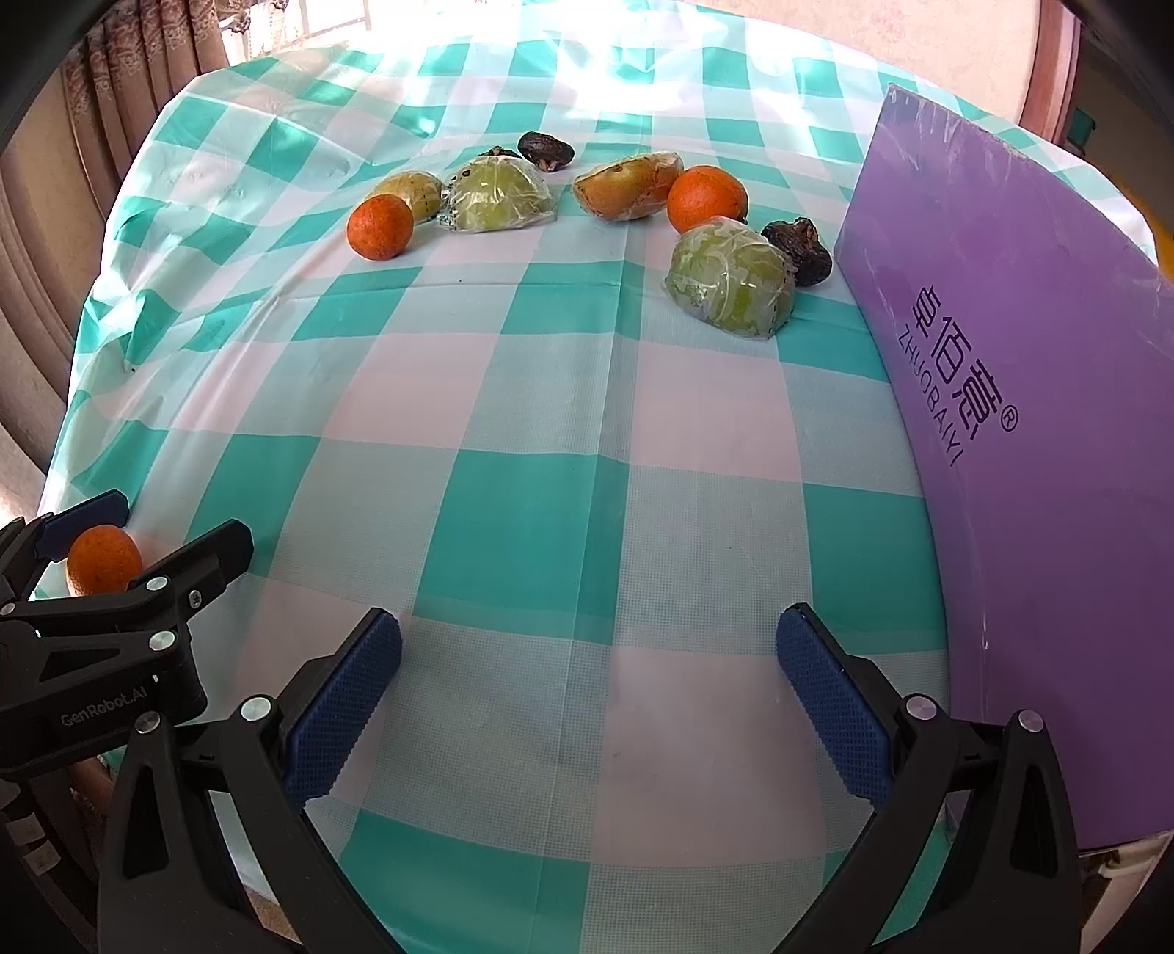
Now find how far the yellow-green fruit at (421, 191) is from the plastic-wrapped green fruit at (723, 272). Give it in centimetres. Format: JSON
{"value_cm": 19.9}
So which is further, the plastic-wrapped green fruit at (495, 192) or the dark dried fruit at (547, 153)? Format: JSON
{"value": "dark dried fruit"}
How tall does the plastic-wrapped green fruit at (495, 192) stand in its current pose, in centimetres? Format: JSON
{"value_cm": 3.5}
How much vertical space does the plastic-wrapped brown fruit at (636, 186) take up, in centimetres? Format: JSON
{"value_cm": 4.6}
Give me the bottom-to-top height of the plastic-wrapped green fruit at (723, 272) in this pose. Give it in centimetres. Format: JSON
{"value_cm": 3.3}
